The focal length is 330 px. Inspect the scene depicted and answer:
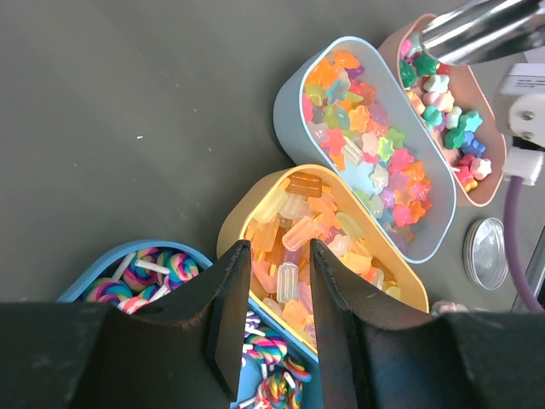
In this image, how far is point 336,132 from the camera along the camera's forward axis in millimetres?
258

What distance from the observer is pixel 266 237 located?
0.223 metres

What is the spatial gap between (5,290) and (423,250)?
0.958ft

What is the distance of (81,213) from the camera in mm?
186

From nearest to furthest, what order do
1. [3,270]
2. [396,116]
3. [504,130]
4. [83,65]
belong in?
[3,270] → [83,65] → [504,130] → [396,116]

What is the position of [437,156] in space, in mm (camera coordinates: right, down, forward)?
(143, -43, 295)

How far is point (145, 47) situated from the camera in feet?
0.676

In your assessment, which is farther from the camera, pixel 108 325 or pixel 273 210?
pixel 273 210

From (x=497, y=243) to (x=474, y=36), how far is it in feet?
0.929

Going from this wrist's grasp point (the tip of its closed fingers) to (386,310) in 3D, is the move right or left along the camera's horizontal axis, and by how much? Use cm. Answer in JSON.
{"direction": "right", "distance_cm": 2.3}

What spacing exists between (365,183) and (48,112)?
9.23 inches

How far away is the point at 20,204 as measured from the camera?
0.172m

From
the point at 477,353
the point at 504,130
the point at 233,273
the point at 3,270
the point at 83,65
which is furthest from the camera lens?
the point at 504,130

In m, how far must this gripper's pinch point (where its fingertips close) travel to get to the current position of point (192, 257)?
0.062

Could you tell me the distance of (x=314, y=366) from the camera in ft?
0.792

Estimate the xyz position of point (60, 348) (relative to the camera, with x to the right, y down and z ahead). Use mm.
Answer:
(-21, 14, 32)

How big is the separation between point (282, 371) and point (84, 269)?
0.479 feet

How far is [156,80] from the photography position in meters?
0.209

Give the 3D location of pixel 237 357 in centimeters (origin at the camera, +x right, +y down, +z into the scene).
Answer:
(-1.2, 4.6, 9.9)

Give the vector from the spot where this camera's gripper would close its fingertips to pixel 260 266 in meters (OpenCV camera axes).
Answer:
(-0.012, 0.022, 0.076)

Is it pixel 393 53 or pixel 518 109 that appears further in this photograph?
pixel 393 53

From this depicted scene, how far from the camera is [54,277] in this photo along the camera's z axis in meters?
0.179

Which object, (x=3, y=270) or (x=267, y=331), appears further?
(x=267, y=331)

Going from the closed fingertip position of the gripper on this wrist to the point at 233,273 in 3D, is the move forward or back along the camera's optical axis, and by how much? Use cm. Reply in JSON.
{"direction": "back", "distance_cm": 4.7}

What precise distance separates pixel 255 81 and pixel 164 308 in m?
0.208

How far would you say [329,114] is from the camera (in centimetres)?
25.5

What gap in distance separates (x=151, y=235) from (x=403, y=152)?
0.226 m
